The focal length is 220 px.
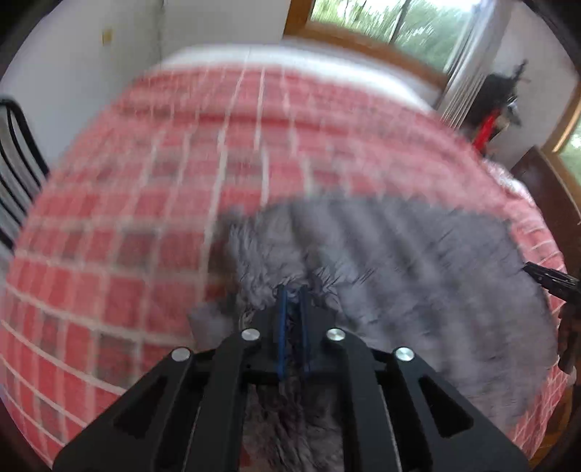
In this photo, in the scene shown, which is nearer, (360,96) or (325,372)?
(325,372)

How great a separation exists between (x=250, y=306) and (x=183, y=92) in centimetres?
42.9

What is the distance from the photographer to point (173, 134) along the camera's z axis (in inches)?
10.05

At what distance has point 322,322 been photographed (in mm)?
88

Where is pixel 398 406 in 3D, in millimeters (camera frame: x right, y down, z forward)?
(34, 53, 50)

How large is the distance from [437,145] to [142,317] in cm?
58.2

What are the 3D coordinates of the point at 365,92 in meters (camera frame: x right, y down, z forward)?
(0.199, -0.393, 0.482)

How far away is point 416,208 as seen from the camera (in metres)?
0.218

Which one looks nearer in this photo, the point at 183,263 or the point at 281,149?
the point at 183,263

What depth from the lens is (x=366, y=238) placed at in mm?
180

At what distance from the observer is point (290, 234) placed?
0.572ft

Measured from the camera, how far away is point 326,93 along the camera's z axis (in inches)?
16.22

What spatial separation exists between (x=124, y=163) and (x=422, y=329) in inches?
14.39

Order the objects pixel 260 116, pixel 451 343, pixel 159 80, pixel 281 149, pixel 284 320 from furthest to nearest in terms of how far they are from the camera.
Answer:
pixel 159 80
pixel 260 116
pixel 281 149
pixel 451 343
pixel 284 320

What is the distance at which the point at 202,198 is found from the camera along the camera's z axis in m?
0.207

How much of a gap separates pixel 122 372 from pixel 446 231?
33.4cm

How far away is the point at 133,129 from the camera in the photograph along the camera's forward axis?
0.836 ft

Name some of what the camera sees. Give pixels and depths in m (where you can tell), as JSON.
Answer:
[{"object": "black chair", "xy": [14, 163]}, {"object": "grey patterned garment", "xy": [399, 261], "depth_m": 0.170}, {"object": "red checked bedspread", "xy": [127, 217], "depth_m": 0.181}]
